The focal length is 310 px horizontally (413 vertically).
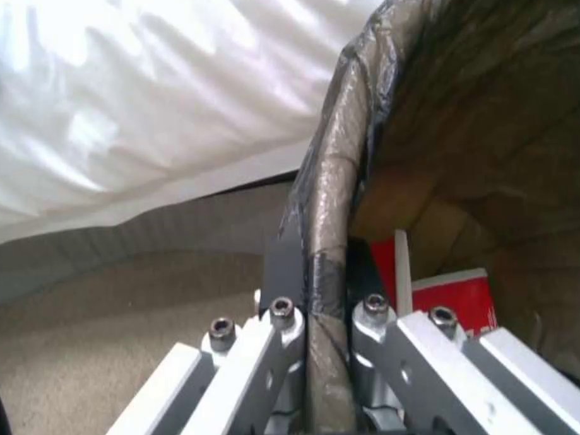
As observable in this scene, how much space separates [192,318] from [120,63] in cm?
44.6

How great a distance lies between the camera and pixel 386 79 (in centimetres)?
12.0

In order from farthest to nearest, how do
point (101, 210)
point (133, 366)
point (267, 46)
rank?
point (133, 366) > point (101, 210) > point (267, 46)

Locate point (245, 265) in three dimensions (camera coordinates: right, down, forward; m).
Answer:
(-0.106, 0.084, 0.721)

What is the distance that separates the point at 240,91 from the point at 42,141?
239 mm

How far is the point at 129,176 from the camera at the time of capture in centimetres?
38.0

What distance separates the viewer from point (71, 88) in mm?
330

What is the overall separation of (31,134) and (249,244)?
0.410 m

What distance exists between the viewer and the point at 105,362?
627mm

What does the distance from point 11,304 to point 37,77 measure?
23.85 inches

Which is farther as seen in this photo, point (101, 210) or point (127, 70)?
point (101, 210)

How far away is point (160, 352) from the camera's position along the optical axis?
636mm

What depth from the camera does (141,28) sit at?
12.35 inches

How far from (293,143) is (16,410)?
0.673m

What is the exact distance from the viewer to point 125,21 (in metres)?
0.310

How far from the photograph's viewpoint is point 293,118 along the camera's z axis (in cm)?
35.0

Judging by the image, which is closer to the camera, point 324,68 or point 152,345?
point 324,68

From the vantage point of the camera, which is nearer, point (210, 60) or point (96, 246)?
point (210, 60)

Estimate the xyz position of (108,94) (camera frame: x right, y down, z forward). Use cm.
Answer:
(-20.2, -10.3, 33.6)

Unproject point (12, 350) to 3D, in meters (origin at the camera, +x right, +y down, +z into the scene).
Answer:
(-0.600, 0.216, 0.642)

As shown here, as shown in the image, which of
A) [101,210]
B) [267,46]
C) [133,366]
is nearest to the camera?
[267,46]

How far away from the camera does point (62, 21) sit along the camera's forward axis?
0.998ft

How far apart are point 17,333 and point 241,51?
2.393ft
